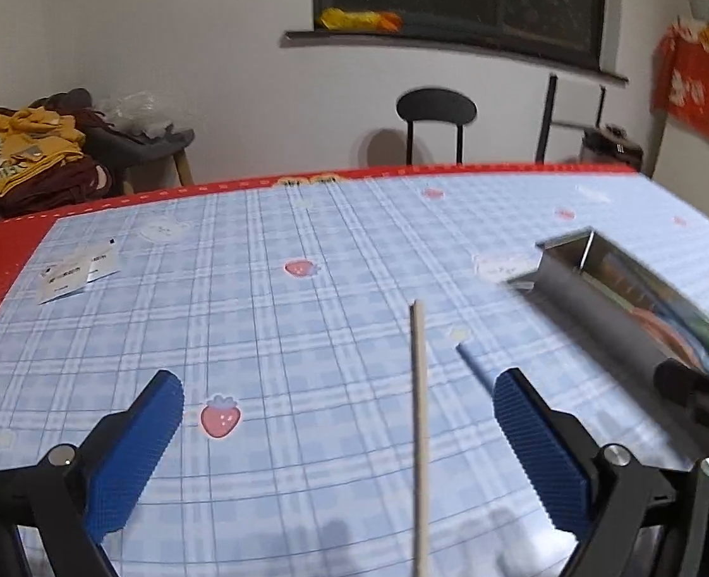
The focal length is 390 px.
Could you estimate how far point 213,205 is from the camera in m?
0.43

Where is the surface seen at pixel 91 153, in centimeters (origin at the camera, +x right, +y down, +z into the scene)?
(-60.4, -30.4, 71.0)

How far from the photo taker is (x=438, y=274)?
339 mm

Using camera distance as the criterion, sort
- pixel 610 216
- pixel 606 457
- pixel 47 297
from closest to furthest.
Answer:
1. pixel 606 457
2. pixel 47 297
3. pixel 610 216

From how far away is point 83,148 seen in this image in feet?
2.28

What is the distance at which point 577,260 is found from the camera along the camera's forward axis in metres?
0.35

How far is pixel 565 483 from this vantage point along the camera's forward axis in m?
0.07

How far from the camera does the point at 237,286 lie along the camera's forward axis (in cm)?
31.4

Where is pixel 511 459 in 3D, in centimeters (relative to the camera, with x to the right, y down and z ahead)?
(9.0, 9.8, 19.6)

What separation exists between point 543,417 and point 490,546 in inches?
4.75

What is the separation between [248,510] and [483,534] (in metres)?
0.12

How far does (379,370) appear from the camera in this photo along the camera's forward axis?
0.25m

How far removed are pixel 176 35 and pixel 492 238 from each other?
1.06 meters

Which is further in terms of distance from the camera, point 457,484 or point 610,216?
point 610,216

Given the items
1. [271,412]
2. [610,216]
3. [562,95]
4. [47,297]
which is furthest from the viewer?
[562,95]

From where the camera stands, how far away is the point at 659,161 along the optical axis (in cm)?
146.4

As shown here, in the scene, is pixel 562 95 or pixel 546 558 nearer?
pixel 546 558

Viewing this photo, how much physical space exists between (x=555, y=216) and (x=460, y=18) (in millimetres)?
1156

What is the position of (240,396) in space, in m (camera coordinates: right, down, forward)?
(-0.070, 0.067, 0.228)

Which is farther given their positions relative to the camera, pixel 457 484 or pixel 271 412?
pixel 271 412

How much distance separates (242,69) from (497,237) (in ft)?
3.19

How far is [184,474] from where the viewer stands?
0.592 feet

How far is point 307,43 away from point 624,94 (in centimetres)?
152.1
